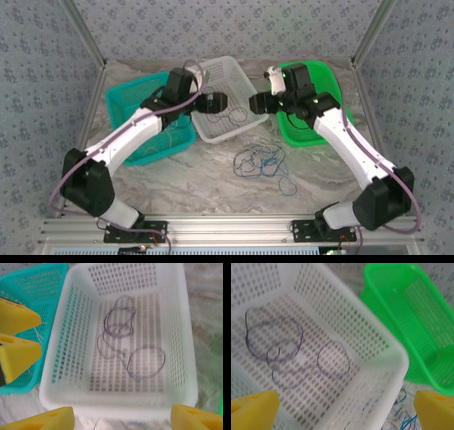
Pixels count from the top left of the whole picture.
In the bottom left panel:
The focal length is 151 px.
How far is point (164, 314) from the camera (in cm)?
36.3
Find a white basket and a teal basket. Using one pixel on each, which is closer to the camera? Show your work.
White basket: pixel (124, 405), depth ~ 22.3 cm
Teal basket: pixel (20, 286), depth ~ 47.7 cm
Comparison: 22.3 < 47.7
Closer: white basket
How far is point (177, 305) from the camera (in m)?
0.271
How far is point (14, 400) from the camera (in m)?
0.415
